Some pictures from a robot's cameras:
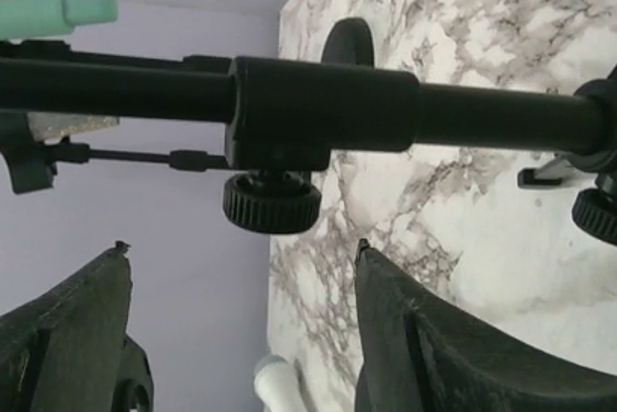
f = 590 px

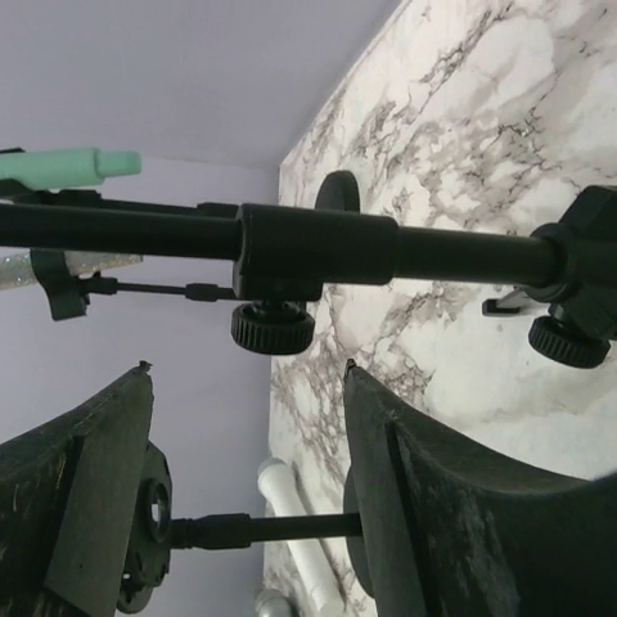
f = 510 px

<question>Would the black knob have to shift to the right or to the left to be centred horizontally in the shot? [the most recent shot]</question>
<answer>left</answer>
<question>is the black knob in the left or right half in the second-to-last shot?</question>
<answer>right</answer>
